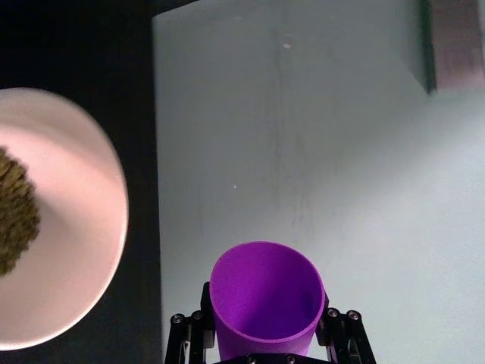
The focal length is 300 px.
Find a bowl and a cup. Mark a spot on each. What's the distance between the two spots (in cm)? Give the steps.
Bowl: at (83, 228), depth ≈ 22.2 cm
Cup: at (266, 296), depth ≈ 16.4 cm
Offset across the image ≈ 13.5 cm
Depth offset = 22.2 − 16.4 = 5.8 cm
Total distance = √(offset across the image² + depth offset²) = √(13.5² + 5.8²) = 14.7 cm
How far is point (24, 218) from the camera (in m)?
0.209
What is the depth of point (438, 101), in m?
0.633
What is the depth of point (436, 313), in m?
0.620
